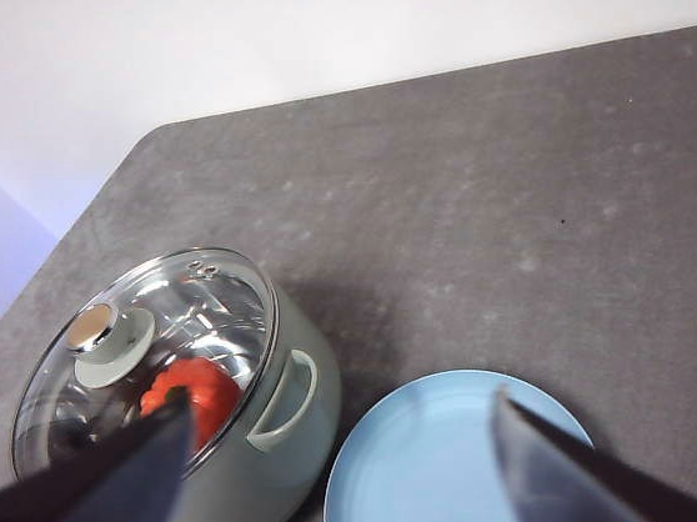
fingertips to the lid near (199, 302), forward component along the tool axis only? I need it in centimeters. Approximately 36.9 centimeters.
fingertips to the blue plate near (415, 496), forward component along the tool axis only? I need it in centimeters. Approximately 22.8 centimeters.
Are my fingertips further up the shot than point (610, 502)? Yep.
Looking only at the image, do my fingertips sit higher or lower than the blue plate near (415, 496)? In the image, the fingertips appear higher than the blue plate near (415, 496).
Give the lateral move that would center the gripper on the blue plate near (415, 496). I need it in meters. Should be 0.055 meters right.
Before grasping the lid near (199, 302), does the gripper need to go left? Yep
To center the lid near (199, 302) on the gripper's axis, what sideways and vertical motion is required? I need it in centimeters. It's 13.3 centimeters left and 12.1 centimeters down.
